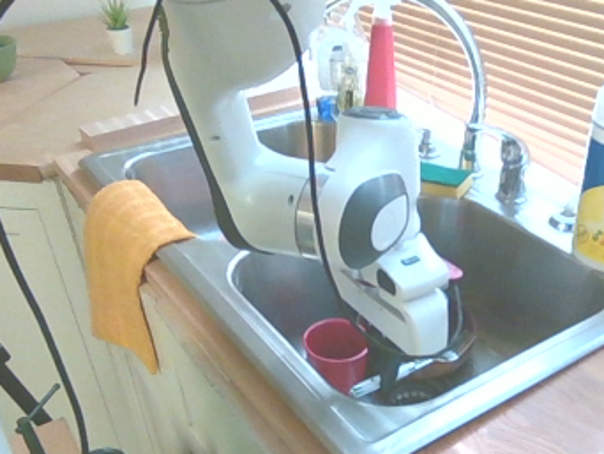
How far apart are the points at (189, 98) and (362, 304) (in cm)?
33.7
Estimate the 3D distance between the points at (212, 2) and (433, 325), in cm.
39.7
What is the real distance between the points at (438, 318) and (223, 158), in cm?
27.2
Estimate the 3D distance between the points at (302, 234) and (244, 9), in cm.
22.9
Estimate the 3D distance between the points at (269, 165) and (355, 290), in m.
0.215
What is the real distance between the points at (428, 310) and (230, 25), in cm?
36.2
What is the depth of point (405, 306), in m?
0.718
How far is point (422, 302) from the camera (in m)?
0.724
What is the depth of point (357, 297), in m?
0.826
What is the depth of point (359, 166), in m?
0.634
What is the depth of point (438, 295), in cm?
73.4
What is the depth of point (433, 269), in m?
0.725
